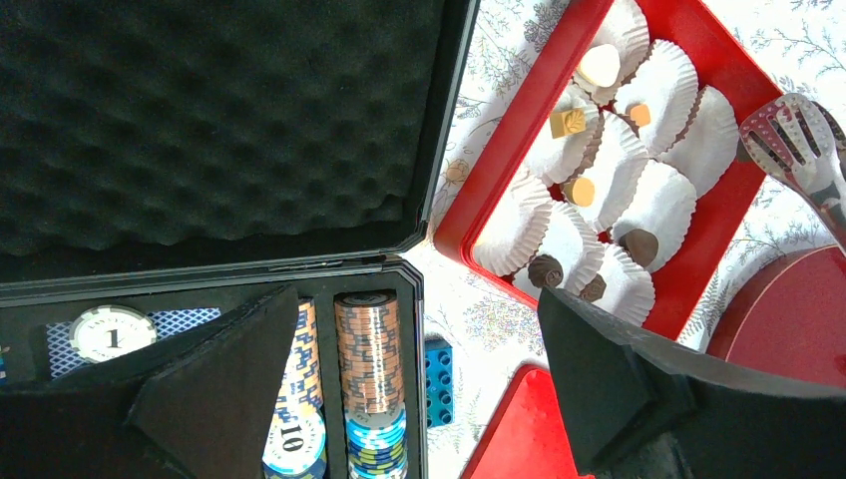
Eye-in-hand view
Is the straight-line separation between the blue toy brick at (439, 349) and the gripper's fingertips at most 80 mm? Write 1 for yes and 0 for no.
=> 0
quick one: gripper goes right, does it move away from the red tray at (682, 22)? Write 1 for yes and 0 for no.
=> 0
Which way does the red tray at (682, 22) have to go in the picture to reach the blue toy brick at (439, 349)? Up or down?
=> down
